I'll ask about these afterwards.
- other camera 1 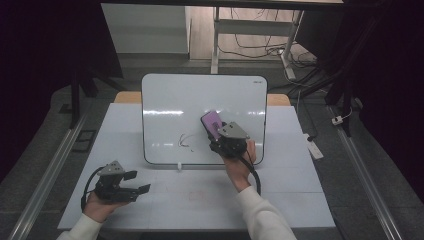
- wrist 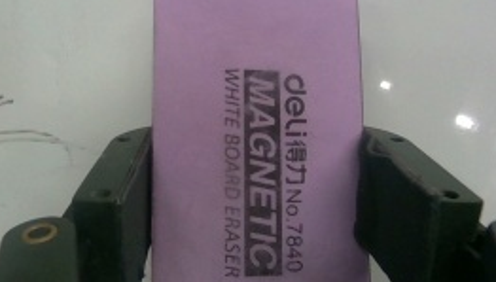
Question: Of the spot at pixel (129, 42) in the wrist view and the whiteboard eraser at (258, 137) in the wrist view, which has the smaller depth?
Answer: the whiteboard eraser at (258, 137) in the wrist view

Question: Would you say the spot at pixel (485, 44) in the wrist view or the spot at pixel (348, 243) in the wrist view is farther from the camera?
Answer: the spot at pixel (485, 44) in the wrist view

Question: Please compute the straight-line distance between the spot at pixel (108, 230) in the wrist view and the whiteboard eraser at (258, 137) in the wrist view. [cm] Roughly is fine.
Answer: 4 cm

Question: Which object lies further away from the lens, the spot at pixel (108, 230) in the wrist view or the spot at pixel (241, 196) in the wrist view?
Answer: the spot at pixel (241, 196) in the wrist view

